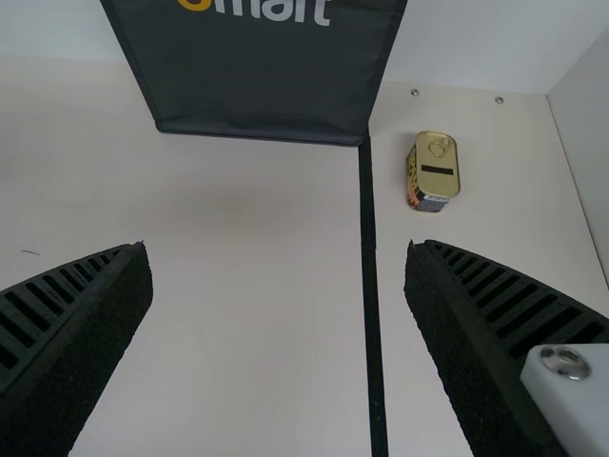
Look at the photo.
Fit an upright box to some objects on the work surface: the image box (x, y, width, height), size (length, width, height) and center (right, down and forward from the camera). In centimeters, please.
- gold tin can: [406, 131, 55, 81], [10.1, 6.1, 4.7], [16.6, -7.1, 50.1] cm

